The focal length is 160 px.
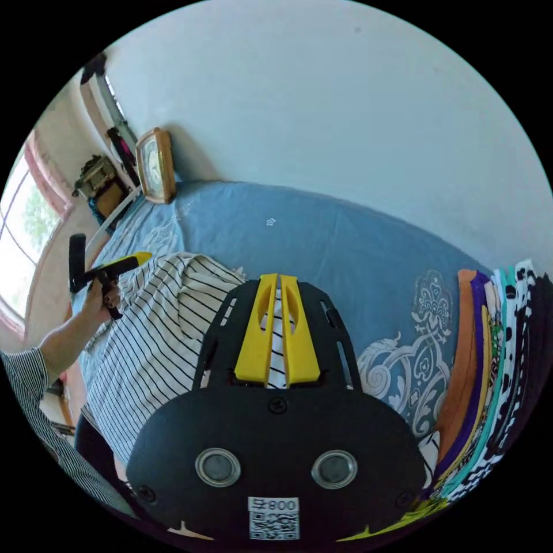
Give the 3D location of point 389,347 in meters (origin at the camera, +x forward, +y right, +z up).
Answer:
(0.288, 0.236, -0.139)

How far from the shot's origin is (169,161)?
0.608 metres

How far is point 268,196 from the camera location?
55.8cm

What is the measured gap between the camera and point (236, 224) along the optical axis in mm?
522

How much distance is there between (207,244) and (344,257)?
43.3 centimetres

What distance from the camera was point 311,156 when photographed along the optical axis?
429 mm

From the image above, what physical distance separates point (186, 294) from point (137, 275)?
0.298 meters

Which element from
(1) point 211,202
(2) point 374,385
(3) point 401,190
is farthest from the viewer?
(1) point 211,202

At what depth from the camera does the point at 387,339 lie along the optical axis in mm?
295

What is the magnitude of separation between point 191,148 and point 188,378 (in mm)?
970

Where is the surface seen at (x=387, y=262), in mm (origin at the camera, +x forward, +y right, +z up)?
(369, 284, 51)

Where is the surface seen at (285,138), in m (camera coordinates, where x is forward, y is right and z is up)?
(0.410, 0.019, 0.472)

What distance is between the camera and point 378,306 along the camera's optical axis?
331 millimetres

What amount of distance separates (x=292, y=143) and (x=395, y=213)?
410 millimetres

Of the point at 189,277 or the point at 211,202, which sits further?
the point at 211,202

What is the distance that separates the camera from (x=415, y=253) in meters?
0.365

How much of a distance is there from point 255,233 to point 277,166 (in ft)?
0.956

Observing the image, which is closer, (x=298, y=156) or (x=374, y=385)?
(x=374, y=385)

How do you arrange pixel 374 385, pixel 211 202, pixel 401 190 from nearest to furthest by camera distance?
pixel 374 385
pixel 401 190
pixel 211 202

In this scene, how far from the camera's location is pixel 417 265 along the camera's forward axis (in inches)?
13.75

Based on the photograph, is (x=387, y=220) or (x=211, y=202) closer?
(x=387, y=220)

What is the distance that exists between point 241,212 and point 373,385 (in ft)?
2.094

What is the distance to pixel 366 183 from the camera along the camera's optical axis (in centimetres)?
41.4
